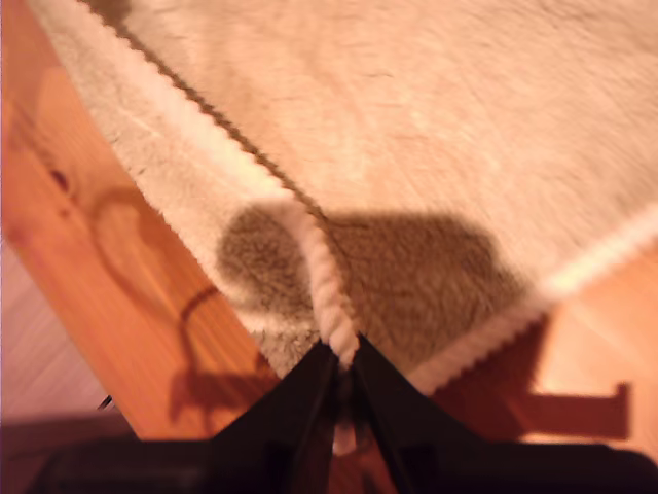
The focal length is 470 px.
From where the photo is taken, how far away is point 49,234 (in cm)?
25.6

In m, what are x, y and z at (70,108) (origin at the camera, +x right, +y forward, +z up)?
(-0.150, 0.266, 0.078)

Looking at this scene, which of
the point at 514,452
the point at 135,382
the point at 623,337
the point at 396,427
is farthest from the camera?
the point at 135,382

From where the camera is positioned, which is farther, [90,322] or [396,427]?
[90,322]

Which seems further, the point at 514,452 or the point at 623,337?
the point at 623,337

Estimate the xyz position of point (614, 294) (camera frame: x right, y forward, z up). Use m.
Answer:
(0.109, 0.184, -0.019)

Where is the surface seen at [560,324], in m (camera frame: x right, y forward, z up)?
(0.090, 0.187, -0.031)

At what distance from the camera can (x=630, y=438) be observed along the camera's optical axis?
17.4 cm

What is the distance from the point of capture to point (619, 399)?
0.177m

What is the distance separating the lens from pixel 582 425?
0.179 meters

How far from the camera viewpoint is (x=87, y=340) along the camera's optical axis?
239 millimetres

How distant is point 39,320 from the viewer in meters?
0.250

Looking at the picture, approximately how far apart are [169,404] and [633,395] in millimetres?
196

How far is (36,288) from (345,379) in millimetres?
213

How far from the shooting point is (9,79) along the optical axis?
11.06 inches

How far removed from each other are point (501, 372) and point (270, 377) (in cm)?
9.9

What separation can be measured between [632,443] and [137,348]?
0.216 meters

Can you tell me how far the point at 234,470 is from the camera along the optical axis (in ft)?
0.175

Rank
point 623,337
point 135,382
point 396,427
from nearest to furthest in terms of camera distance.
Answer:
point 396,427 < point 623,337 < point 135,382

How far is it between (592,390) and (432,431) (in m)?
0.131

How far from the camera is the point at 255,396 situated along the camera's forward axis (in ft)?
0.693

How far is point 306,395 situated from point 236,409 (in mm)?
132
